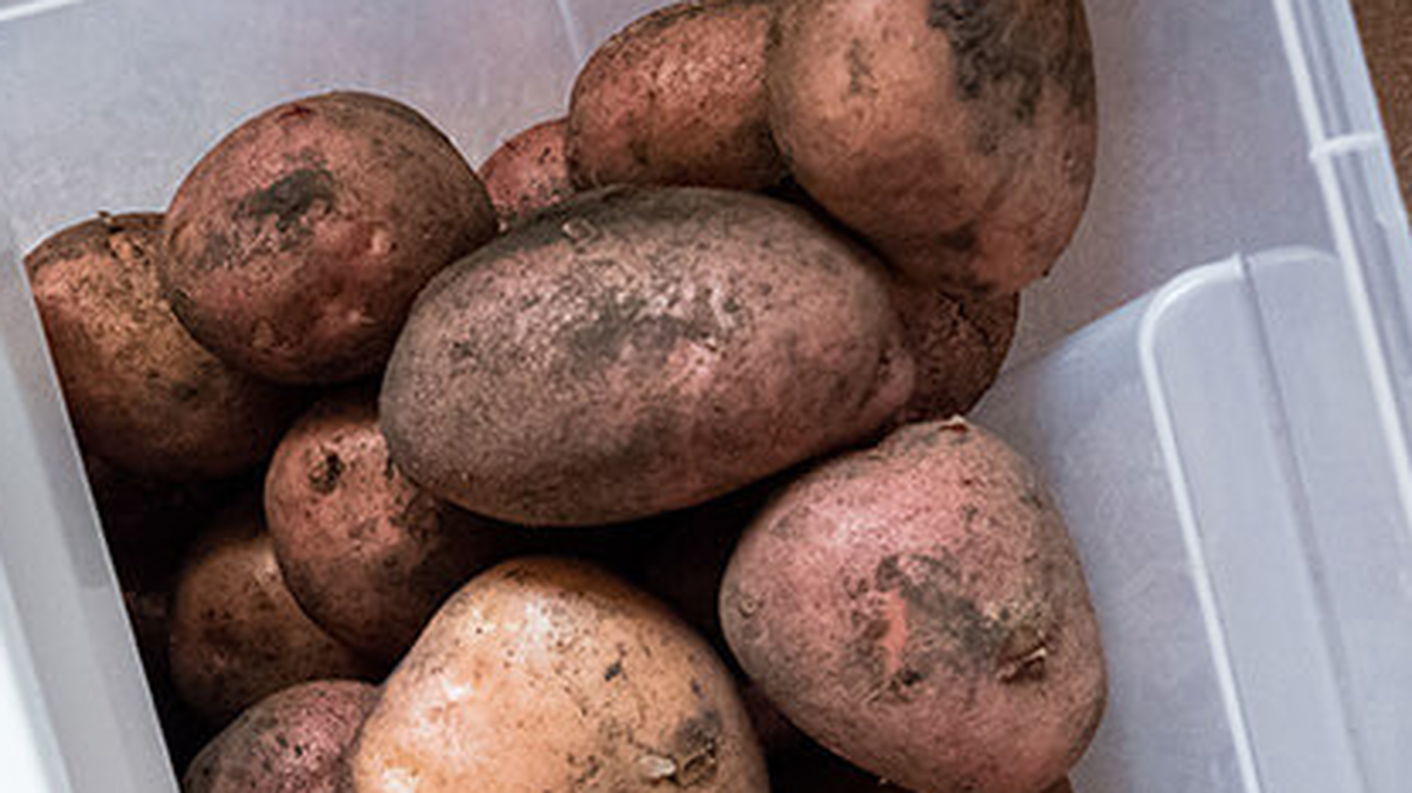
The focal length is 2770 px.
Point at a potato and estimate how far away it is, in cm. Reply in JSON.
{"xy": [641, 355], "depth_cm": 60.6}
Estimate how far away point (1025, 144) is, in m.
0.615
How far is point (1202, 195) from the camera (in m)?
0.675
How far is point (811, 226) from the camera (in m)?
0.630
